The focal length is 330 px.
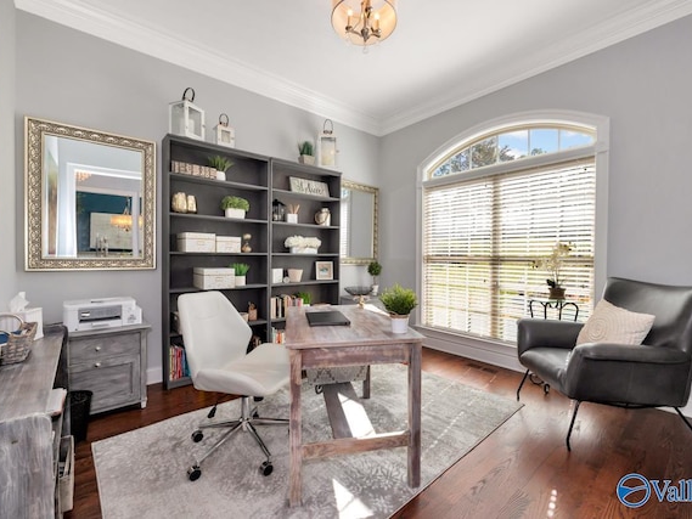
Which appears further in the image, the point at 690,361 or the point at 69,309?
the point at 69,309

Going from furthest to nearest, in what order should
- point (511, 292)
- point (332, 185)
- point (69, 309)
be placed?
point (332, 185) > point (511, 292) > point (69, 309)

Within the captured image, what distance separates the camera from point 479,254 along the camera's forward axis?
3654mm

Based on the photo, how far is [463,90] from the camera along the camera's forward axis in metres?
3.63

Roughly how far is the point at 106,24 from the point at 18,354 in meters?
2.65

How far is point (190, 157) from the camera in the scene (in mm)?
3139

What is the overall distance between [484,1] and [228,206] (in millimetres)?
2696

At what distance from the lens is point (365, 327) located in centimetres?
180

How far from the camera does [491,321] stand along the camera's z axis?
355 cm

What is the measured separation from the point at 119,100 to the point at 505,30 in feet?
10.8

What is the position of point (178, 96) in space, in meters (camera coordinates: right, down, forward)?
(-1.55, -1.51, 3.08)

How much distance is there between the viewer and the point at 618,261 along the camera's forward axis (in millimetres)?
2638

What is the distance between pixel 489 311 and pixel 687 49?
8.57ft

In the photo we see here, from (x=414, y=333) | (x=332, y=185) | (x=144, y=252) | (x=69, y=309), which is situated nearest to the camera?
(x=414, y=333)

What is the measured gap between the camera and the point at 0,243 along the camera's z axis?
1.98 meters

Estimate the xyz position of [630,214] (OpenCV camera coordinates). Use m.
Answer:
(2.29, -0.36, 2.57)

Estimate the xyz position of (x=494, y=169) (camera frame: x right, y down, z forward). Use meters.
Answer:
(1.59, -0.96, 3.46)

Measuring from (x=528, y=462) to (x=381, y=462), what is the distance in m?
0.84

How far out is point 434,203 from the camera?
4.09m

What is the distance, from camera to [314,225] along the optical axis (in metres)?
3.81

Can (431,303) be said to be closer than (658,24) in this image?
No

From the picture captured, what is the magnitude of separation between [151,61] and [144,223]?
1.43 m

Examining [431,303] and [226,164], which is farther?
[431,303]
